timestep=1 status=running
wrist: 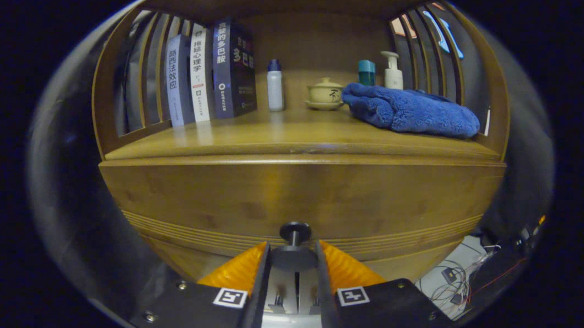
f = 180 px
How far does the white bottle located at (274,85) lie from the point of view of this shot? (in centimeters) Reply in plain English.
The white bottle located at (274,85) is at a depth of 34.0 cm.
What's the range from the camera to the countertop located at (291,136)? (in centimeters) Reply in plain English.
From where the picture was taken, the countertop located at (291,136) is about 15.1 cm away.
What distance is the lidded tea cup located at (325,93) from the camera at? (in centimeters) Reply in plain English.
The range from the camera to the lidded tea cup located at (325,93) is 32.5 cm.
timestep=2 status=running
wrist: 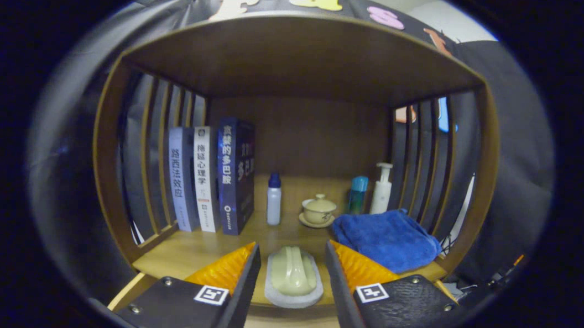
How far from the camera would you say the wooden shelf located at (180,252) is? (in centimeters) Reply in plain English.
The wooden shelf located at (180,252) sits 24.6 cm from the camera.
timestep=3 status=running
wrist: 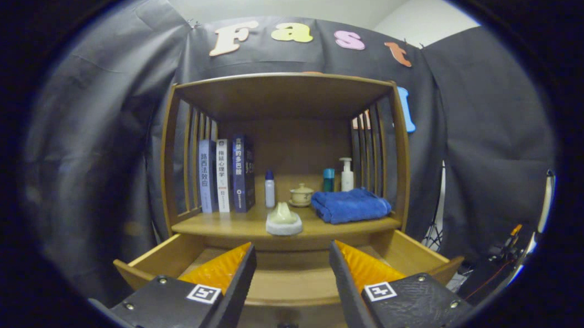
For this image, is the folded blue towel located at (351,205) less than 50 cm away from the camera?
yes
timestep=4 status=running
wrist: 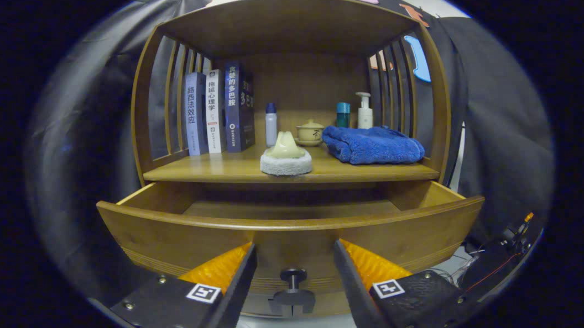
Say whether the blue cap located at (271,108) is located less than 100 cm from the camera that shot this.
yes
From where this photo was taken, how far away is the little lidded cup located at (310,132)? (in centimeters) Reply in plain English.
The little lidded cup located at (310,132) appears at a camera distance of 46.4 cm.
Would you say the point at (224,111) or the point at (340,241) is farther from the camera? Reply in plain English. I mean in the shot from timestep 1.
Out of the point at (224,111) and the point at (340,241), the one further from the camera is the point at (224,111).
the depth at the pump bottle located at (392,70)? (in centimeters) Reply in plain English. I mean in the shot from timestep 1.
From the lens, the pump bottle located at (392,70) is about 31.1 cm away.
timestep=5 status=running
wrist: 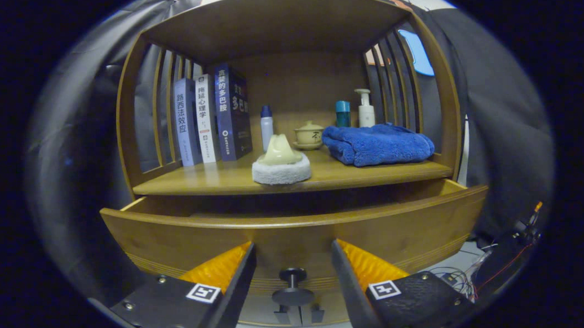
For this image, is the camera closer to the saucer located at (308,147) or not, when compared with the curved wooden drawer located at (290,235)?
no
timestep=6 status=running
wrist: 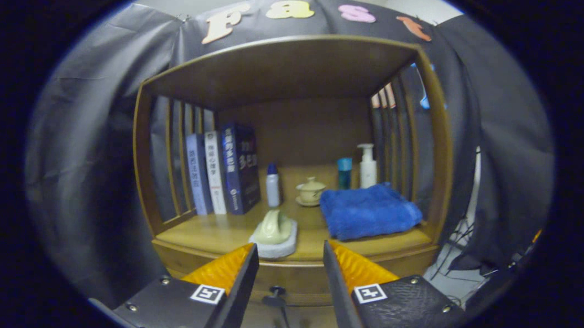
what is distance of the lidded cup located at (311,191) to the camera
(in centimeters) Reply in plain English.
Seen from the camera, the lidded cup located at (311,191) lies at a depth of 45.6 cm.
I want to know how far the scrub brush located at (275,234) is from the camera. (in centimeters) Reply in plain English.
The photo places the scrub brush located at (275,234) at a depth of 24.9 cm.
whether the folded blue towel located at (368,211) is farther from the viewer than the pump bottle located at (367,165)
no
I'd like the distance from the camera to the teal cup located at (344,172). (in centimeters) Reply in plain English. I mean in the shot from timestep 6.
The distance between the camera and the teal cup located at (344,172) comes out to 46.9 cm.
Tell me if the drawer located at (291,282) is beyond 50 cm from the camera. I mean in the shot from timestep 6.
no
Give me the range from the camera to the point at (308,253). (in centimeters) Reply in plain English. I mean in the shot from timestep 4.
The depth of the point at (308,253) is 13.7 cm.
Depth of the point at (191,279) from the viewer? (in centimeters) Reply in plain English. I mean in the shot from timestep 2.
Measured from the camera, the point at (191,279) is 6.7 cm away.
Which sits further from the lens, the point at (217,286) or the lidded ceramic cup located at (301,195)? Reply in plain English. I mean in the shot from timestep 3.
Between the lidded ceramic cup located at (301,195) and the point at (217,286), the one lying at greater depth is the lidded ceramic cup located at (301,195).
